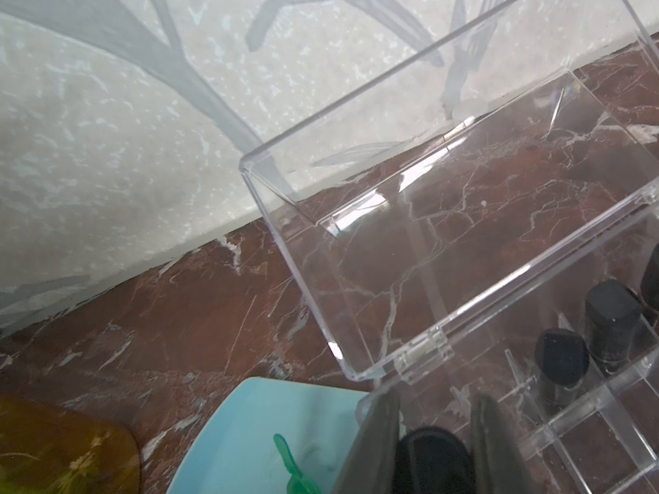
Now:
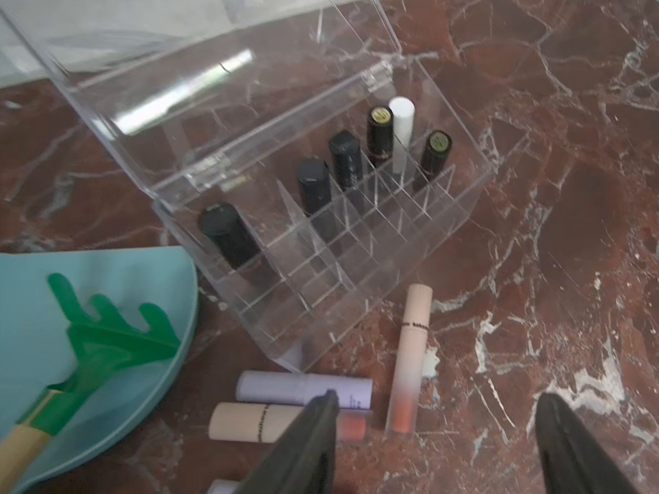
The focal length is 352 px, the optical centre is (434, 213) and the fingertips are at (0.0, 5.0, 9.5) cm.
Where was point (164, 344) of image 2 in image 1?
out of view
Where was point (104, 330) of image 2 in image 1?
[311, 490]
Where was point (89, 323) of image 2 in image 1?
[301, 480]
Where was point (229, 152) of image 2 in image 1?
[447, 326]
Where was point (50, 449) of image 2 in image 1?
out of view
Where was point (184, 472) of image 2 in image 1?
out of view
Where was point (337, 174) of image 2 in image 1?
[595, 347]
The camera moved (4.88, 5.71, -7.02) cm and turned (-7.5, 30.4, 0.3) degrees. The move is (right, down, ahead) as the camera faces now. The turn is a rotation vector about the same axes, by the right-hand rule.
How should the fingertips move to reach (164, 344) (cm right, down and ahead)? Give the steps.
In image 1: out of view, so can't triangulate
Depth ≈ 21.9 cm
Right of the camera ≈ -16.8 cm
Down from the camera ≈ 7.7 cm
From the fingertips = (right, down, depth) - fingertips = (-16.8, 7.7, 21.9) - (0.0, 5.0, 9.5) = (-16.8, 2.7, 12.4) cm
If I closed now, would that point be between the fingertips? no
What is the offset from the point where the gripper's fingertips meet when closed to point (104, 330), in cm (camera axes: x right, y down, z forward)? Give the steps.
In image 1: (311, 490)
Lens distortion: small
With the camera's turn undone = (311, 490) rotated by (7.5, -30.4, -0.3) degrees = (58, 517)
Disparity in y = 517 - 330 = 187 px
Pixels from centre = 517 - 213 = 304 px
Depth = (focal length × move down - pixels from centre × move ahead) / disparity = (352 × 5.71 - 304 × (-7.02)) / 187 = (2009.92 - (-2134.08)) / 187 = 4144 / 187 = 22.2 cm
Right of the camera ≈ -20.9 cm
Down from the camera ≈ 6.9 cm
From the fingertips = (right, down, depth) - fingertips = (-20.9, 6.9, 22.2) - (0.0, 5.0, 9.5) = (-20.9, 1.9, 12.7) cm
If I closed now, would that point be between the fingertips? no
